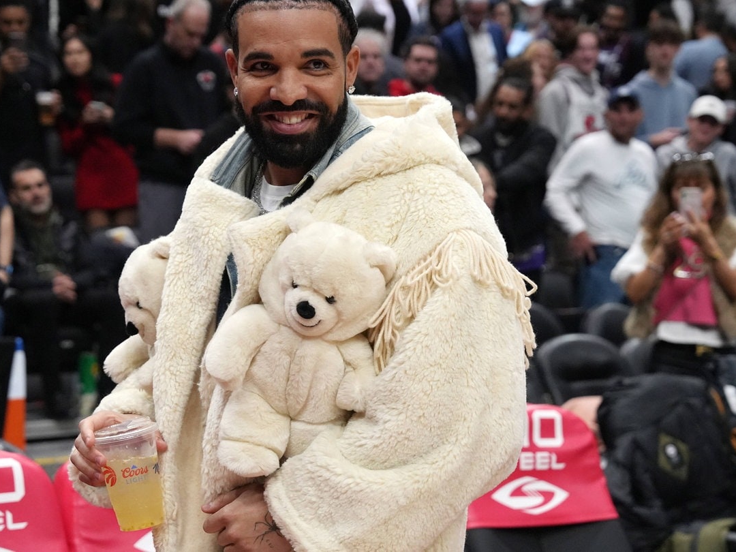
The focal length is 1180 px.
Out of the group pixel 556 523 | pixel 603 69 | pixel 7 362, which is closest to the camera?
pixel 556 523

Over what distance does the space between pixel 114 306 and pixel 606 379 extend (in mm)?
2788

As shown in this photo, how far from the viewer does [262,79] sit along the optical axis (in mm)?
2020

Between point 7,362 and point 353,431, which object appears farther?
point 7,362

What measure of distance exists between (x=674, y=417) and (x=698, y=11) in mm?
7765

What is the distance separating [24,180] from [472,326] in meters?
5.42

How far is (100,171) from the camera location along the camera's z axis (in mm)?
7571

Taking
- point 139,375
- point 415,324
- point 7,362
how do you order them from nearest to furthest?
point 415,324, point 139,375, point 7,362

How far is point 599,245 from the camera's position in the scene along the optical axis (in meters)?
7.42

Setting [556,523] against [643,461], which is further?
[643,461]

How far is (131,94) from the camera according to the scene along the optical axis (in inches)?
274

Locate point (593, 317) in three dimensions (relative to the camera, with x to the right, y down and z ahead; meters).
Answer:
(1.21, 0.22, 6.34)

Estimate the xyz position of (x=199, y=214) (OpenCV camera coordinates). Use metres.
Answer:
(-0.31, -0.11, 2.14)

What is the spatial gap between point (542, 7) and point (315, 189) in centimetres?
1010

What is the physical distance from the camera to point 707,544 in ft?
14.8

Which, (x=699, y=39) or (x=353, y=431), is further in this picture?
(x=699, y=39)

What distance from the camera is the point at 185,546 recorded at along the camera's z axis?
2102mm

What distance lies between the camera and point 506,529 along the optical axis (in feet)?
12.5

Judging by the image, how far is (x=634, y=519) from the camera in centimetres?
448

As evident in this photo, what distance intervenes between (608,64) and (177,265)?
343 inches

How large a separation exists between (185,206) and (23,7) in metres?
5.87

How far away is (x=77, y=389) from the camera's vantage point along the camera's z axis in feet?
22.2

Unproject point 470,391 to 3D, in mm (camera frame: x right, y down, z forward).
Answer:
(160, 180, 1850)
